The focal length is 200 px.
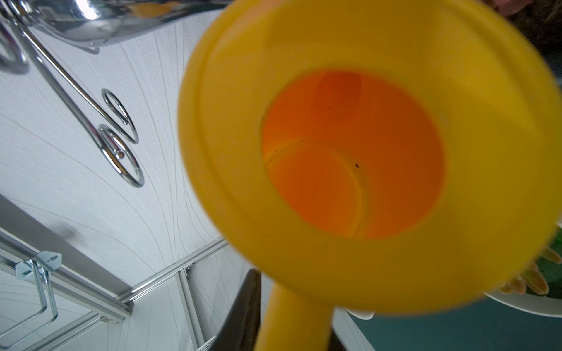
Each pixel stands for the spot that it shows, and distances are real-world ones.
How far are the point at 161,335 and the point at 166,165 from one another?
50.5cm

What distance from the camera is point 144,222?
1.829 feet

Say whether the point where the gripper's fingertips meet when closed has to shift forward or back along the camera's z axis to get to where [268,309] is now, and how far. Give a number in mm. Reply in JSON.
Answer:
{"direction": "back", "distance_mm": 39}

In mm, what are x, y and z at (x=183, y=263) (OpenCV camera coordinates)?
(-352, 324, 734)

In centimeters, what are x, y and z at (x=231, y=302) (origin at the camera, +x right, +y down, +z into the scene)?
(-15.3, 40.7, 65.0)

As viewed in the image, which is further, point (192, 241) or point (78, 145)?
point (192, 241)

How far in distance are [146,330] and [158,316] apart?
42 millimetres

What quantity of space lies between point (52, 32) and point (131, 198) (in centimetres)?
45.0

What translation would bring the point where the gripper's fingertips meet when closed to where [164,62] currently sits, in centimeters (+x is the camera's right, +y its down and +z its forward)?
(-21.2, -23.8, 27.0)

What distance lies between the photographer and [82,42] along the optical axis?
139mm

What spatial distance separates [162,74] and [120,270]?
580 millimetres

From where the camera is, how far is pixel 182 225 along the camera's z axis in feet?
2.130

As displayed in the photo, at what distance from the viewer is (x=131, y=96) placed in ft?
1.227

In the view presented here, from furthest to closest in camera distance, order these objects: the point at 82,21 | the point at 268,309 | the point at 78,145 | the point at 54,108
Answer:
the point at 78,145 > the point at 54,108 > the point at 82,21 > the point at 268,309

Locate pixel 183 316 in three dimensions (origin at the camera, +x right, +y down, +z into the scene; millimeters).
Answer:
(-306, 440, 633)

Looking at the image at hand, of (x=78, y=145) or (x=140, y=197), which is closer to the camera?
(x=78, y=145)

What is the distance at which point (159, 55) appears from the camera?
1.160 feet

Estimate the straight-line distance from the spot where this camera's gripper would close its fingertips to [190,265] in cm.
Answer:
77.5

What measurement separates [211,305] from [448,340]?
2.034 feet

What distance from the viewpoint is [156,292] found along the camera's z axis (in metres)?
0.686

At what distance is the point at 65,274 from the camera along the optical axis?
1.476 ft

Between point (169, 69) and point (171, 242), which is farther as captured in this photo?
point (171, 242)

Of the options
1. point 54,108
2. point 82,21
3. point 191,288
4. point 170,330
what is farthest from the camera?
point 191,288

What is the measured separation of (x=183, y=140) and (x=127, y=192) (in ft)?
1.778

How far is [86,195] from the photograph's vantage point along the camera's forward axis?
0.430m

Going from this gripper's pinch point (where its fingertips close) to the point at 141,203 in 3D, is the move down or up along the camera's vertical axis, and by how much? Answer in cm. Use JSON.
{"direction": "down", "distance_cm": 3.2}

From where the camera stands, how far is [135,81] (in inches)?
14.27
